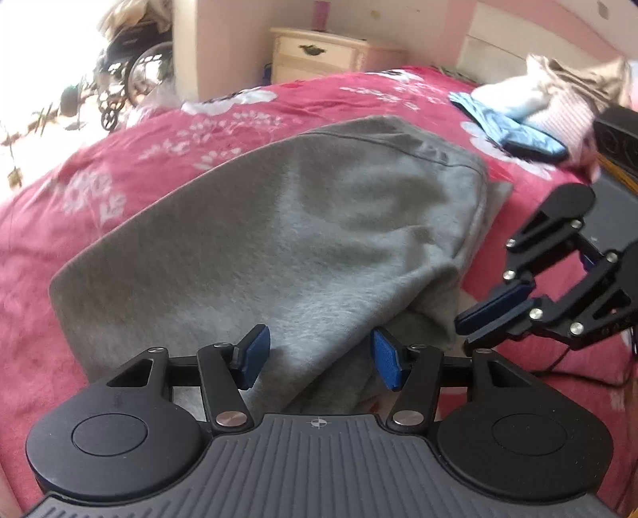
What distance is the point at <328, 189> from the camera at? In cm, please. About 27.9 cm.
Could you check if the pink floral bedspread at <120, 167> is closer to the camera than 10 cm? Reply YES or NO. NO
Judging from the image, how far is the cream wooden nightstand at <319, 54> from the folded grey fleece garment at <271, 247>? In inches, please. 49.3 in
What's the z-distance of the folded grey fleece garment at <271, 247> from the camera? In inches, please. Close to 8.8 in.
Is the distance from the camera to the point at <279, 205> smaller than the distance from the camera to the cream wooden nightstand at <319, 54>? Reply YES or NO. YES
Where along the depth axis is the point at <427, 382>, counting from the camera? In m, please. About 0.075 m.
